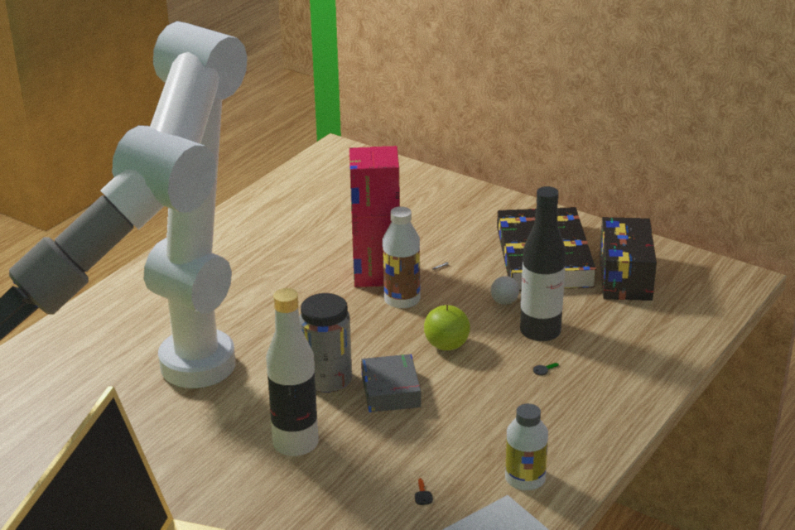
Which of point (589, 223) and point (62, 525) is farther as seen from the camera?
point (589, 223)

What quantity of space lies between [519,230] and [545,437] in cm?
56.1

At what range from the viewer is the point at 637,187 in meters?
2.27

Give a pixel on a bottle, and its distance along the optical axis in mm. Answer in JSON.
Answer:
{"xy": [527, 449], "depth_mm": 1688}

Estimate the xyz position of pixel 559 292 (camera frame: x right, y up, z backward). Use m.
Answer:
(0.229, -0.039, -1.956)

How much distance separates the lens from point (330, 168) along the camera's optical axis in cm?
243.7

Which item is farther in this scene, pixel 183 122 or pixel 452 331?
pixel 452 331

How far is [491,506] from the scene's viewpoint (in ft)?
5.56

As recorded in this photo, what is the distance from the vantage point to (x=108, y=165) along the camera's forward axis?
11.881ft

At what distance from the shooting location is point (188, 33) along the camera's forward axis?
172.8cm

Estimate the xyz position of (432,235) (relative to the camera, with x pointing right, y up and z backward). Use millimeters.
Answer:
(57, 48, -2241)

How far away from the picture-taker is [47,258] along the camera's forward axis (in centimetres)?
154.2

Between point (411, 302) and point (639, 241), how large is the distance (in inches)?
14.05

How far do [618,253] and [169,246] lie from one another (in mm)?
671

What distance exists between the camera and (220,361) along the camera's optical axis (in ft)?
6.24

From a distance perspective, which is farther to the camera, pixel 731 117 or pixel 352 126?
pixel 352 126

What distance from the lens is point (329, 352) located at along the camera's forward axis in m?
1.85

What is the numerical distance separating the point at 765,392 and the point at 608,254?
45.8cm
